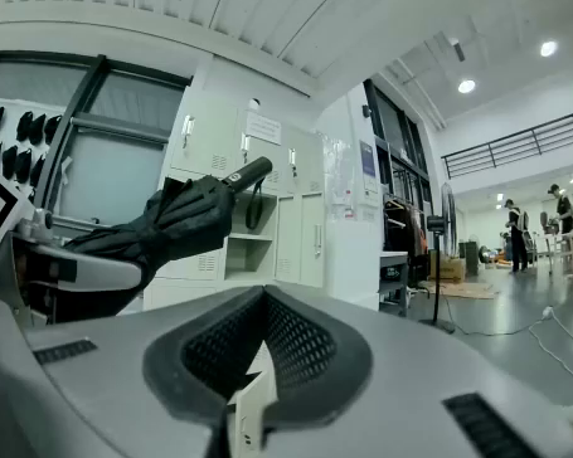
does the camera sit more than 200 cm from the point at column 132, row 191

no

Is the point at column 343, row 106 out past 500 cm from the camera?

no

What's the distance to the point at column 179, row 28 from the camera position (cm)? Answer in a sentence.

The depth of the point at column 179, row 28 is 91.6 cm.

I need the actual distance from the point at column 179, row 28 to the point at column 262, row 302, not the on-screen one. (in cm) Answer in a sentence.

The estimated distance from the point at column 262, row 302 to the point at column 179, row 28 is 210.1 cm.

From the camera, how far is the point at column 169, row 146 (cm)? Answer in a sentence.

The point at column 169, row 146 lies at roughly 67.1 cm from the camera.

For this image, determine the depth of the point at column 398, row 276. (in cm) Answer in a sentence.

The estimated depth of the point at column 398, row 276 from the camera is 200.6 cm.

